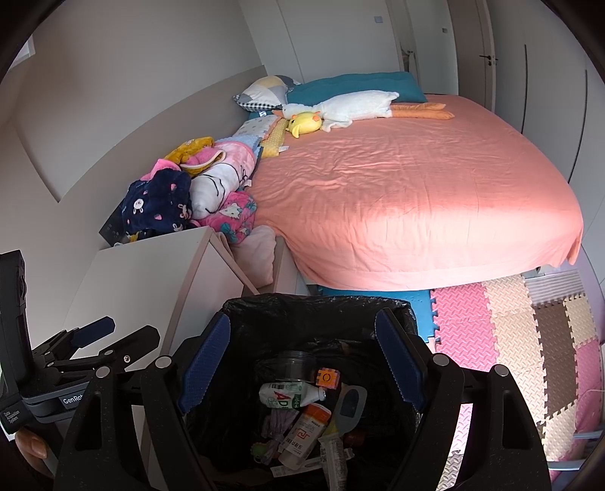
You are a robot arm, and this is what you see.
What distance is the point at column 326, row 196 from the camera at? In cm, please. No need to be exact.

83 centimetres

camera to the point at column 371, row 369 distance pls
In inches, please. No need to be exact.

17 inches

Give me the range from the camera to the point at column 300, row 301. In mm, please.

350 millimetres

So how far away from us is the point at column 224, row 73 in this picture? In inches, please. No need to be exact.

50 inches

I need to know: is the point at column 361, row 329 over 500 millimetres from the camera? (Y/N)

N

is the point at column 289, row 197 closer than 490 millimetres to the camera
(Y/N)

N

